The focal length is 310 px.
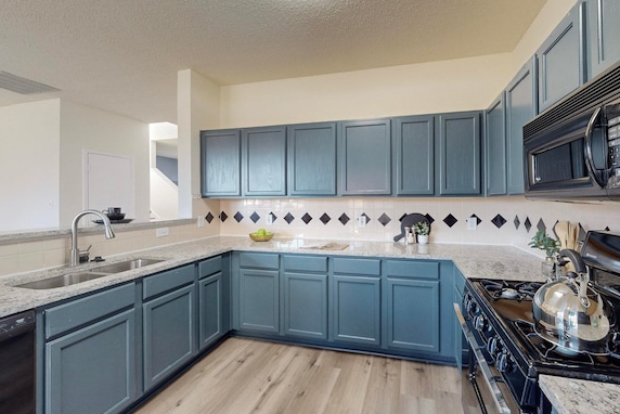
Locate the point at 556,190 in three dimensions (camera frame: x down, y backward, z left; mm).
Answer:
(-65, -1188, -948)

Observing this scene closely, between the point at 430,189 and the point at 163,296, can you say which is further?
the point at 430,189

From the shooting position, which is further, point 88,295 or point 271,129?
point 271,129

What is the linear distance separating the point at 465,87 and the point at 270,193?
2.15 meters

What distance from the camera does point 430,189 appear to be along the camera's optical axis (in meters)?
2.74

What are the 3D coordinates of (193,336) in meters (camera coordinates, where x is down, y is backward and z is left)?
(0.99, -2.45, 0.89)

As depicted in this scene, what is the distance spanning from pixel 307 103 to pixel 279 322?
226 cm

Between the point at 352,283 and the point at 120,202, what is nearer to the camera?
the point at 352,283

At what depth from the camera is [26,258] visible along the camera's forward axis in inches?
75.0

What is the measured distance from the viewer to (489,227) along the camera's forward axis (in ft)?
9.55

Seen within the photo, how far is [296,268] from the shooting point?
277 cm

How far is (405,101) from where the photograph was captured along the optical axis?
312 cm

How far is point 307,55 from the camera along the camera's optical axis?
291 cm

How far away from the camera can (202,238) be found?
3.39 meters

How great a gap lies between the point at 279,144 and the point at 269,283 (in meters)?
1.34

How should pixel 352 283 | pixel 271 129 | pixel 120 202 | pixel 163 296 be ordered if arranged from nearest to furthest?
1. pixel 163 296
2. pixel 352 283
3. pixel 271 129
4. pixel 120 202

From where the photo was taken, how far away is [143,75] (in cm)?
343

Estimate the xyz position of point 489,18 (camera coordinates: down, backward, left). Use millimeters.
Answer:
(-1413, -2296, -1348)

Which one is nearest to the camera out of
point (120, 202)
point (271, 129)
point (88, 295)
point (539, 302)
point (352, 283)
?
point (539, 302)

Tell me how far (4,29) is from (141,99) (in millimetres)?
1795

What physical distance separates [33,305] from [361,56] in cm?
294

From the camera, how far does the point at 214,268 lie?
2712mm

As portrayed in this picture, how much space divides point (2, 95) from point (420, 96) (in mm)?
5293
